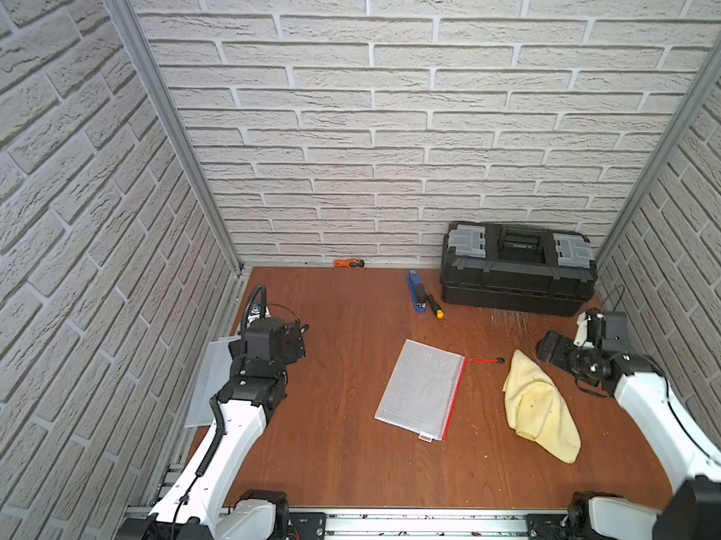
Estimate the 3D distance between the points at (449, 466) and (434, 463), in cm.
3.4
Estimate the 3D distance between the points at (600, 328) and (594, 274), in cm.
38.0
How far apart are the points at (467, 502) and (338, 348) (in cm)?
49.1
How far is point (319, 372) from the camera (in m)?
0.986
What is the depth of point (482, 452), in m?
0.864
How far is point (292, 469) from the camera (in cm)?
83.8
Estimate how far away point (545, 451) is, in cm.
86.2
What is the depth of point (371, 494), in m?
0.807
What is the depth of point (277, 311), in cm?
112.4
